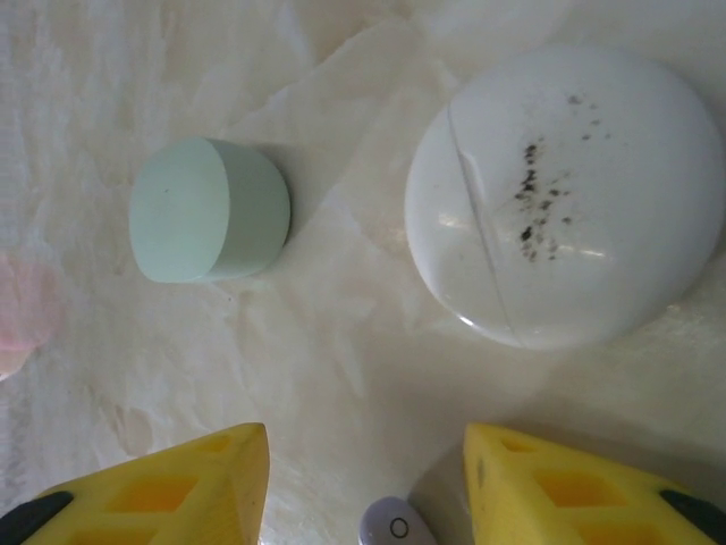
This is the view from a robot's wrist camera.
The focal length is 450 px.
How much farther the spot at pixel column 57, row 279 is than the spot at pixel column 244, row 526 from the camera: 0.194 metres.
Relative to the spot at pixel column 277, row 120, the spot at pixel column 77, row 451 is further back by 0.122 metres.
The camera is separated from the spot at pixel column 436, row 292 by 0.083 metres.
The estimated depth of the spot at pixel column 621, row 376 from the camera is 0.079 metres.
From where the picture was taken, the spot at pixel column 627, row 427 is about 0.078 metres away.
